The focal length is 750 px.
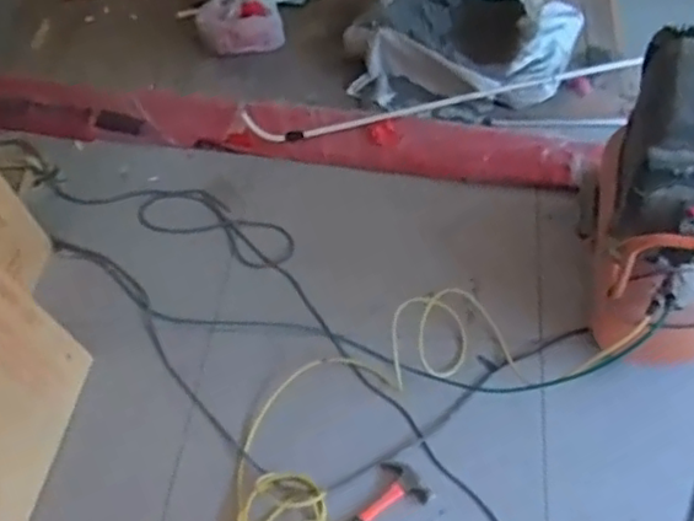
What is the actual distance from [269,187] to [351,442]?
2.204 feet

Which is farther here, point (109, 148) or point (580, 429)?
point (109, 148)

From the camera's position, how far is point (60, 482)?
164.3cm

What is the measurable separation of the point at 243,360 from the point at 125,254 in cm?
46.0

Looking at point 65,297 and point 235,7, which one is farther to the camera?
point 235,7

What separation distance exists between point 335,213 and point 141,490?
77.5 cm

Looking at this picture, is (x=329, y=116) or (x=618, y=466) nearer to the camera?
(x=618, y=466)

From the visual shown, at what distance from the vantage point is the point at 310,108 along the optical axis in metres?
2.08

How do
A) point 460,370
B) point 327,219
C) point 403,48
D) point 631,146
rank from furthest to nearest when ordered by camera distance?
1. point 403,48
2. point 327,219
3. point 460,370
4. point 631,146

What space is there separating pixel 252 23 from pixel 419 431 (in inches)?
51.96

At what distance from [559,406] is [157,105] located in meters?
1.37

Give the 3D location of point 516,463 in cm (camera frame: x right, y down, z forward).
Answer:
(34.9, 41.8, 152.3)

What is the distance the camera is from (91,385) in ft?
5.76

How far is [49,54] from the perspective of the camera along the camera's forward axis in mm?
2372

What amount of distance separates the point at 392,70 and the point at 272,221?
1.893ft

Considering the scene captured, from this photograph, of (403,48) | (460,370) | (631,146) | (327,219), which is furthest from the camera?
(403,48)

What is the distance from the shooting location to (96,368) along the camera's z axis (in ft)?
5.81

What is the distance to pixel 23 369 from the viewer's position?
156.3cm

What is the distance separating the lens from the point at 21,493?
1550 mm

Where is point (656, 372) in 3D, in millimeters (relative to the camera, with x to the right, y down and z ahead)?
(659, 239, 1563)

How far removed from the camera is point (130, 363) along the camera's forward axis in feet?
5.80

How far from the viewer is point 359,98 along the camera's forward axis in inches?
84.77

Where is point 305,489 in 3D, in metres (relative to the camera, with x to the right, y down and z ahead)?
(-0.084, 0.465, 1.520)
